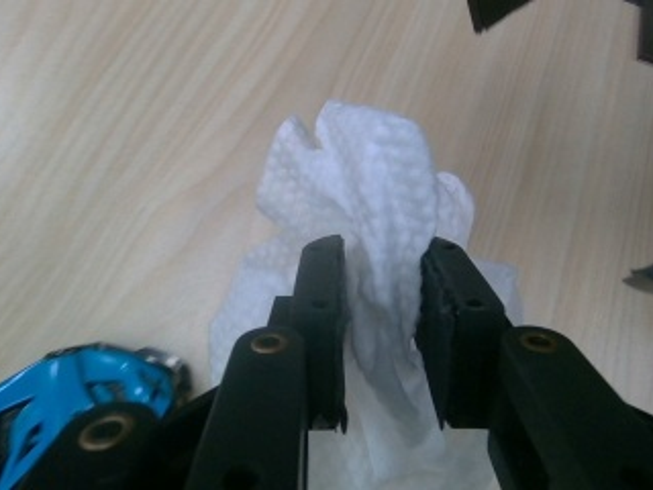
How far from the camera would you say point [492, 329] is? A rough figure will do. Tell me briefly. The camera's distance to point [492, 329] comes out to 7 cm.
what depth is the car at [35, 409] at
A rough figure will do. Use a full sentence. The range from the camera to the car at [35, 409] is 13 cm.
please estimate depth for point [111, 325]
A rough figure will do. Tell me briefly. Point [111, 325] lies at roughly 16 cm from the camera.
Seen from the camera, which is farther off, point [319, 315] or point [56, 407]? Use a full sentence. Of point [319, 315] and point [56, 407], the more remote from the camera is point [56, 407].
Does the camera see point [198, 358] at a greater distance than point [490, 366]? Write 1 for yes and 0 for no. 1
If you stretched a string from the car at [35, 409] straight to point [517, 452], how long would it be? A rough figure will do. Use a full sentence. Between the car at [35, 409] and point [517, 452], the distance is 13 cm.
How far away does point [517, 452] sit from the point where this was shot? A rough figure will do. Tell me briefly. The camera sees point [517, 452] at a depth of 6 cm.
